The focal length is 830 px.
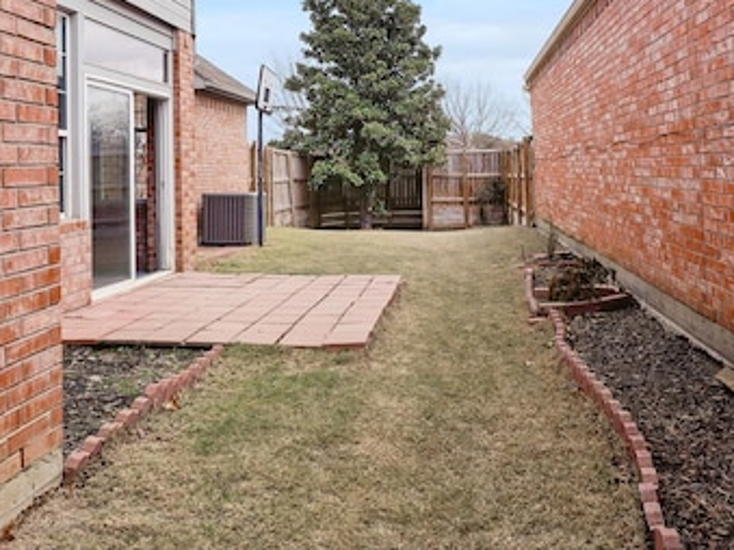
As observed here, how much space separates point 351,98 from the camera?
20145 mm

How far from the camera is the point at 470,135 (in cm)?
4136

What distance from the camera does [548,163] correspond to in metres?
13.8

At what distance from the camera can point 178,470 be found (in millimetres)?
3577

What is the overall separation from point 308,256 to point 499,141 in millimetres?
24016

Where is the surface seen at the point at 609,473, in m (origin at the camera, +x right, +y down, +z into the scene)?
(1.03, 0.84, 3.50)

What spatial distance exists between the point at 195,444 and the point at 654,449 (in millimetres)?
2087

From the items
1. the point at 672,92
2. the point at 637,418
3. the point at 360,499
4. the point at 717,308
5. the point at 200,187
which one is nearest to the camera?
the point at 360,499

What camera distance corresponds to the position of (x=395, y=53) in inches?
814

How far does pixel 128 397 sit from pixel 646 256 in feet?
13.8

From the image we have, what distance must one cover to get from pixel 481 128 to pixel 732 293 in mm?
41675

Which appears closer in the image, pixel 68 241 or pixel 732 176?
pixel 732 176

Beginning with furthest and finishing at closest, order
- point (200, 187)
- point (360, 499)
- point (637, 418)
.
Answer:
point (200, 187), point (637, 418), point (360, 499)

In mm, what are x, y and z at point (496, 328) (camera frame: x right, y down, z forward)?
(1064, 433, 6756)

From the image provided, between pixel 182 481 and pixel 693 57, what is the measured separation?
13.3 feet

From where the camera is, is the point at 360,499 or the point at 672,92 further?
the point at 672,92

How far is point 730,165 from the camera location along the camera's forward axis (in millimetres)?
4582

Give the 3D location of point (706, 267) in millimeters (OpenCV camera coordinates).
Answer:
(2081, -47, 5015)

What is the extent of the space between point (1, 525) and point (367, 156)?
58.4 ft

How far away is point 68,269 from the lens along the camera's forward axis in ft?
22.1

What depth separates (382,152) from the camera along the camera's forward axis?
20589mm

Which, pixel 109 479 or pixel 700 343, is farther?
pixel 700 343

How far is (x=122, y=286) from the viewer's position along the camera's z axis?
8061mm
